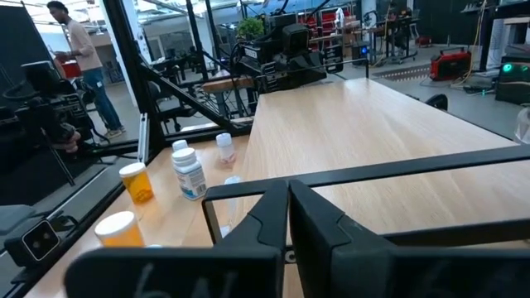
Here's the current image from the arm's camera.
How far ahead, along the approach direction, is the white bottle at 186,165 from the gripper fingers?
Approximately 32.0 centimetres.
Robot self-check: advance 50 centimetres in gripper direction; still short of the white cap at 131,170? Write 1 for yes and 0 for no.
0
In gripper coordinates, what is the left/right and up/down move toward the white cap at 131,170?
24.8 centimetres left; 14.7 centimetres down.
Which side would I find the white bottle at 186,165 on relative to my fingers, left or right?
Left.
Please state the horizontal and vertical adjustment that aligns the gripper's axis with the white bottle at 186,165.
14.2 centimetres left; 13.1 centimetres down.
